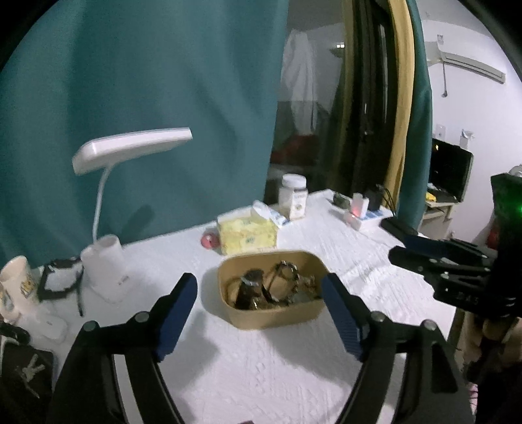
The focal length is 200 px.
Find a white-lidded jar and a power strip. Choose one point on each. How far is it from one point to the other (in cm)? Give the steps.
White-lidded jar: pixel (294, 196), depth ≈ 51.5 cm
Power strip: pixel (364, 219), depth ≈ 51.1 cm
Gap in the image plane ≈ 21.4 cm
Depth gap = 51.5 − 51.1 = 0.4 cm
Distance = √(gap in the image plane² + depth gap²) = √(21.4² + 0.4²) = 21.4 cm
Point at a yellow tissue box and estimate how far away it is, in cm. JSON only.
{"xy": [246, 233], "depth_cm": 39.9}
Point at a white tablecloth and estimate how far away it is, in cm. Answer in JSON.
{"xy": [261, 369], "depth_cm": 20.4}
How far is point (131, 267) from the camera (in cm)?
32.8
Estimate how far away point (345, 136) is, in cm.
113.3
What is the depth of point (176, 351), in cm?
21.2
